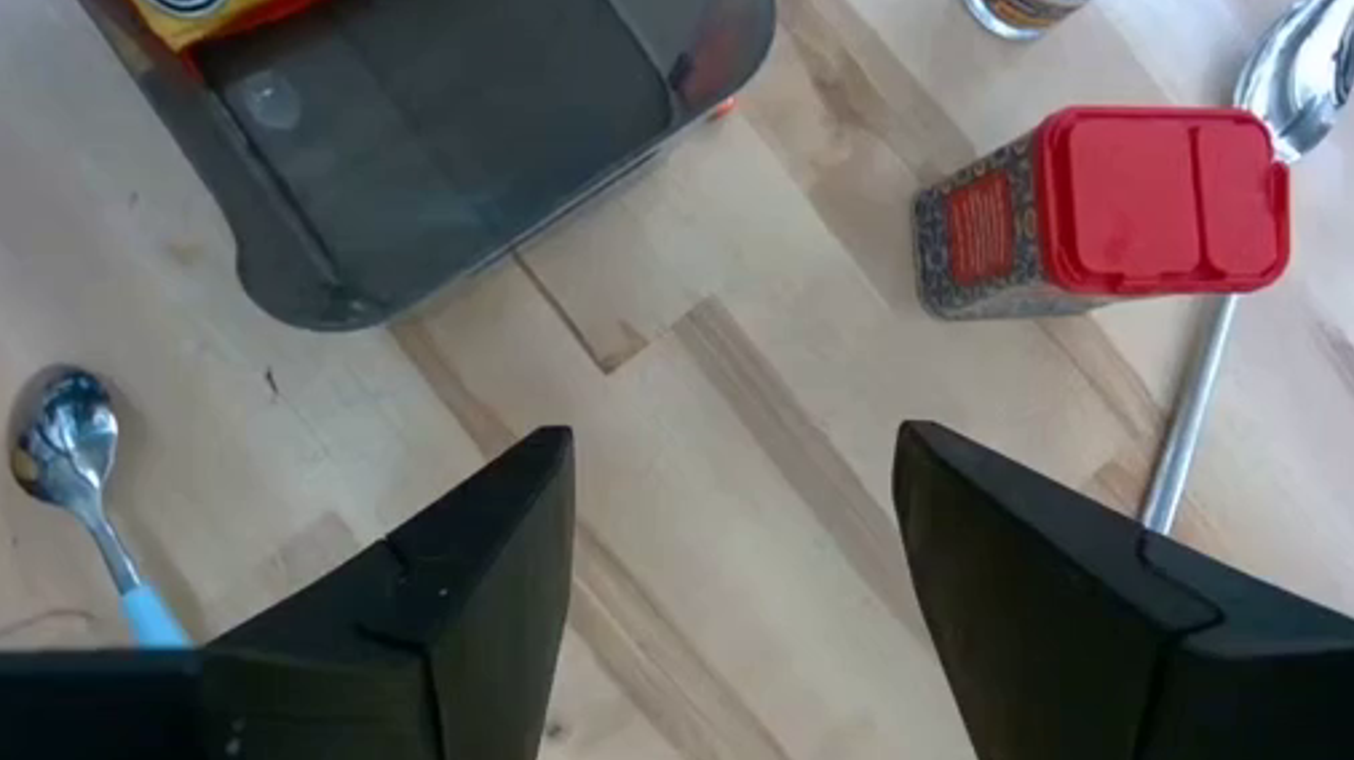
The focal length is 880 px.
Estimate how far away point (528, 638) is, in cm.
8.3
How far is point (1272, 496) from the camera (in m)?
0.304
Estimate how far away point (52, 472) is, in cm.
23.9
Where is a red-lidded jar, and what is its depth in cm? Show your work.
Position in the image: (1122, 207)
Edge pixels: (1096, 109), (1107, 302)
Span in the image = sqrt((1107 - 1096)^2 + (302 - 109)^2) = 193 px
Actual span ≈ 4.8 cm
Distance = focal length * actual span / span in the image = 880 * 4.8 / 193 = 21.9 cm
